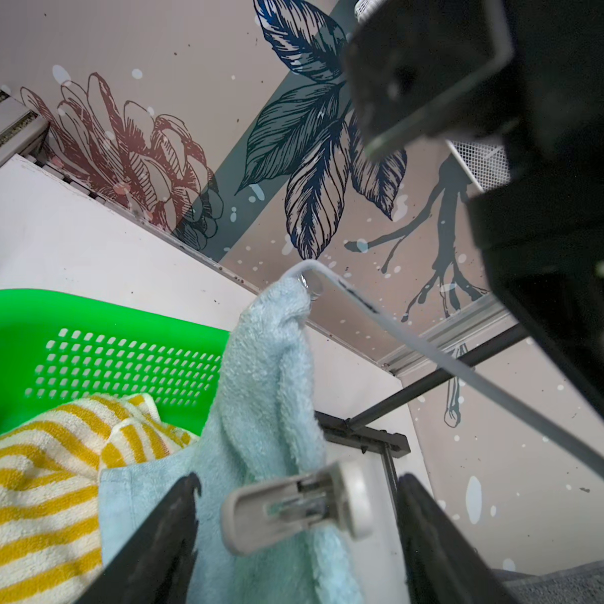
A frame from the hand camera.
For the yellow-striped towel at (16, 497), what's the left/right correction for the gripper in m?
0.143 metres left

Along the approach vector, what's the offset from the TCP to the yellow-striped towel at (16, 497) in m?
0.047 metres

Which one, up or down in the camera frame, makes the tool point straight at the yellow-striped towel at (16, 497)?
down

